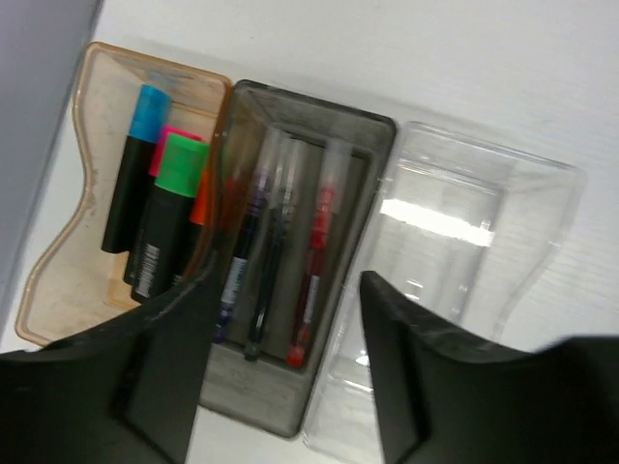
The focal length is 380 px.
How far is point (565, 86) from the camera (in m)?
0.218
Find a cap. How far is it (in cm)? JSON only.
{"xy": [151, 110], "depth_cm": 22.7}
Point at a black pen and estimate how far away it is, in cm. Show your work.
Location: (284, 197)
Edges: (248, 360), (297, 140)
Size in the image = sqrt((297 - 248)^2 + (360 - 140)^2) = 225 px
Physical size ≈ 14.2 cm
Distance = focal length * physical size / size in the image = 380 * 14.2 / 225 = 24.0 cm
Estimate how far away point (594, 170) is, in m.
0.218
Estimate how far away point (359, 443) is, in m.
0.243
